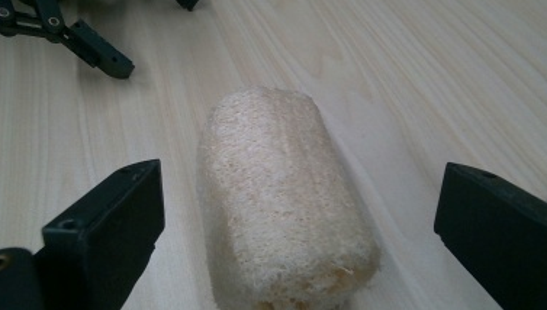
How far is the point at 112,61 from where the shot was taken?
0.638ft

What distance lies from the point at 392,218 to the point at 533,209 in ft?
0.33

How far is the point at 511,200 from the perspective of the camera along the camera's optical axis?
6.9 cm

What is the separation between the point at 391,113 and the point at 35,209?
0.21 meters

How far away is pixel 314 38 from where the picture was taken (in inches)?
9.04

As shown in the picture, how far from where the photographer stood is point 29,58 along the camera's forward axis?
235 millimetres

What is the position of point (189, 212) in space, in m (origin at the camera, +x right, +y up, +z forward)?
(-0.045, -0.031, 0.169)

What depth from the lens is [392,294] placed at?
0.478ft

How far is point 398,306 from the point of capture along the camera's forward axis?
14.3cm

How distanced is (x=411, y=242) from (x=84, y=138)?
0.651ft

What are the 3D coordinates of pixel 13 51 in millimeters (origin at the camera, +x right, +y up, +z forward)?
(-204, 81, 241)

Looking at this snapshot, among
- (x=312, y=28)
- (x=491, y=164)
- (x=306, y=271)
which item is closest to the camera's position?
(x=306, y=271)

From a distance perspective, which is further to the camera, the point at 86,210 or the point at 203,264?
the point at 203,264

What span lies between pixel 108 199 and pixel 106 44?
166 millimetres

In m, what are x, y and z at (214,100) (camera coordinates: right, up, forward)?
(-0.039, 0.036, 0.206)

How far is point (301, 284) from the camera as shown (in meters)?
0.10

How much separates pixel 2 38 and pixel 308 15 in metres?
0.25

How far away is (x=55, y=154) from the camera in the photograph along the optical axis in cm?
19.1

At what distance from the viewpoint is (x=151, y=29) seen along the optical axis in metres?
0.24

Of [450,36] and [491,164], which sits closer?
[491,164]

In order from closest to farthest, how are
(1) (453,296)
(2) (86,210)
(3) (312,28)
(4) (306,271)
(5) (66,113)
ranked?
(2) (86,210), (4) (306,271), (1) (453,296), (5) (66,113), (3) (312,28)

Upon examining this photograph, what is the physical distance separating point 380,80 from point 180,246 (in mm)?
159

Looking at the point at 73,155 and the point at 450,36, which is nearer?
the point at 73,155
